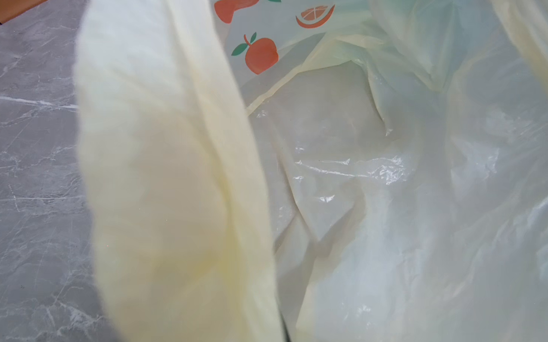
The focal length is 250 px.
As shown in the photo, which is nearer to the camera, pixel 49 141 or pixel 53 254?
pixel 53 254

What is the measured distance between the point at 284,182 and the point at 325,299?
4.44 inches

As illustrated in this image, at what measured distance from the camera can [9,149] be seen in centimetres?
30.9

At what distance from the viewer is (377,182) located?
0.276 m

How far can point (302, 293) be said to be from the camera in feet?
0.799

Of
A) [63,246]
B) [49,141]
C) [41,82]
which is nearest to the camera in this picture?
[63,246]

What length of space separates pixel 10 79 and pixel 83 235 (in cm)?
27.9

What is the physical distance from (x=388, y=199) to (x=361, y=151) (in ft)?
0.179

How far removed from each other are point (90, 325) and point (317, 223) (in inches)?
9.47

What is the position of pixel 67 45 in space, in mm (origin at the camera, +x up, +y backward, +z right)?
(182, -365, -321)

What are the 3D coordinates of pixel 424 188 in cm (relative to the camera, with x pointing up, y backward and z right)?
(-1.6, -27.0, 15.6)

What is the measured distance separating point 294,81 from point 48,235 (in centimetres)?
33.2

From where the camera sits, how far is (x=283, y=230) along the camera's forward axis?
0.860ft

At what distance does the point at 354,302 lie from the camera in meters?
0.240

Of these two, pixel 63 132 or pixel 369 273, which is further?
pixel 63 132

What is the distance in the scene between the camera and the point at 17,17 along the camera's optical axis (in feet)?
1.288

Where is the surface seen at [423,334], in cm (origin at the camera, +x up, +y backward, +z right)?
(-13.1, -22.9, 12.8)

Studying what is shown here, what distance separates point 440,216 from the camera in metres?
0.260

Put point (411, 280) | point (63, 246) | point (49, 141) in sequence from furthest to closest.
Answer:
1. point (49, 141)
2. point (63, 246)
3. point (411, 280)

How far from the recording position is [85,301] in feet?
0.813

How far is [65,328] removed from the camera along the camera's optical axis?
0.241 meters

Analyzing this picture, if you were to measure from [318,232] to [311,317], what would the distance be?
0.234ft

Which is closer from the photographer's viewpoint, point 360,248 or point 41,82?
point 360,248
